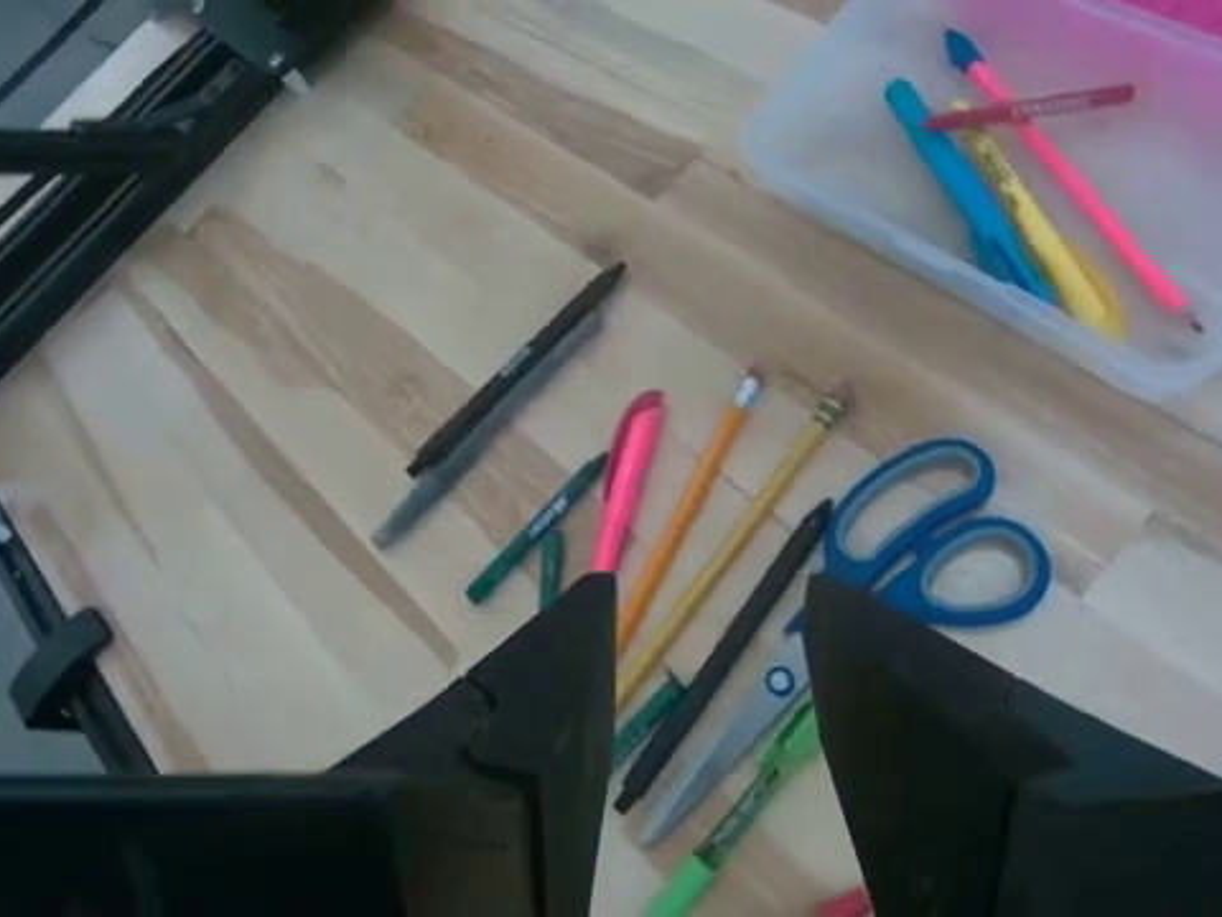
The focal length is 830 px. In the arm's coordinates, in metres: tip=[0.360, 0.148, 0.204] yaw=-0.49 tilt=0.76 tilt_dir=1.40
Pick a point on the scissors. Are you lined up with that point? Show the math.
Scissors: pixel (922, 533)
Spot straight below the gripper: (833, 711)
Offset right in the picture ~ 0.039 m
Offset up in the picture ~ 0.064 m
Picture right, in the arm's axes = (cos(yaw), sin(yaw)) = (cos(-0.49), sin(-0.49)) = (0.882, -0.471)
Picture up, in the arm's axes = (-sin(yaw), cos(yaw)) = (0.471, 0.882)
Move = offset right * picture right + offset up * picture up = 0.039 * (0.882, -0.471) + 0.064 * (0.471, 0.882) = (0.065, 0.038) m
Target = tip + move = (0.360, 0.148) + (0.065, 0.038) = (0.425, 0.186) m
Length of the move = sqrt(0.065**2 + 0.038**2) = 0.075 m
Lined up (within 0.02 m)? 0.075 >= 0.02, so no
